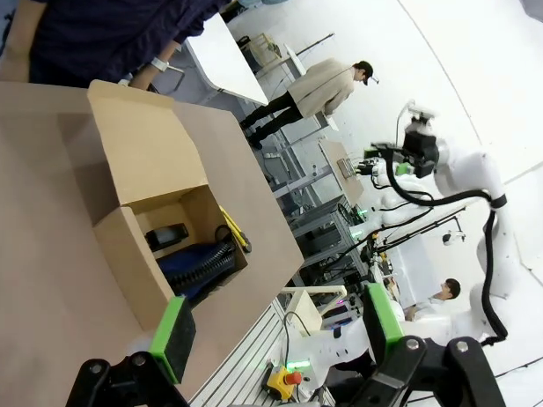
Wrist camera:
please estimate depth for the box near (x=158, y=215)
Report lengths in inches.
22.9
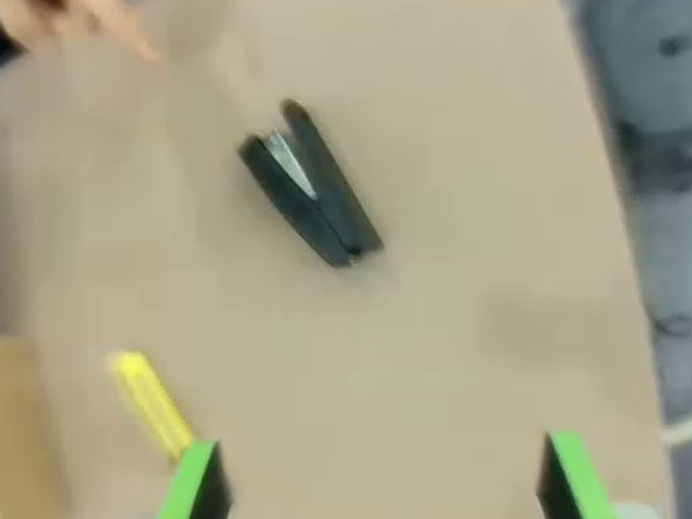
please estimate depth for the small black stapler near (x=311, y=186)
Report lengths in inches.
15.5
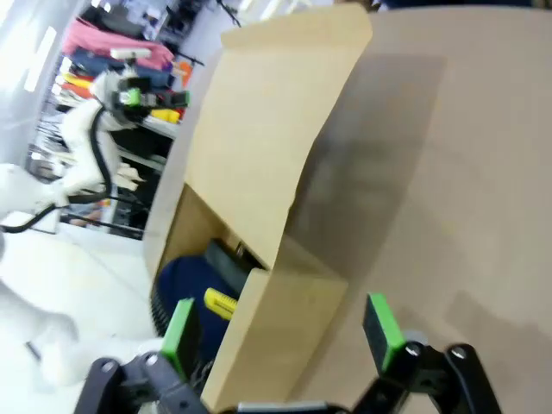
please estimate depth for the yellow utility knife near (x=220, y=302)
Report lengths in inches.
13.1
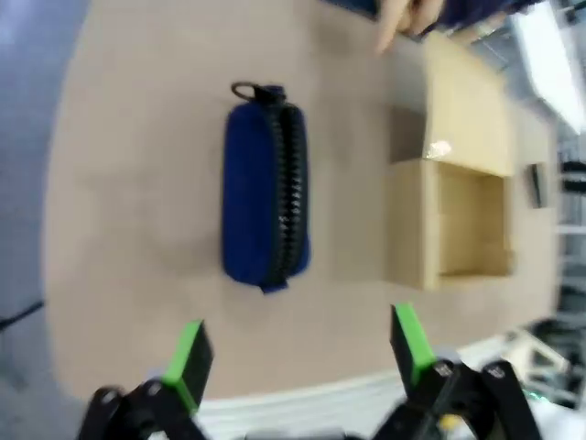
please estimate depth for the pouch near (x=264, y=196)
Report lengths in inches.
13.0
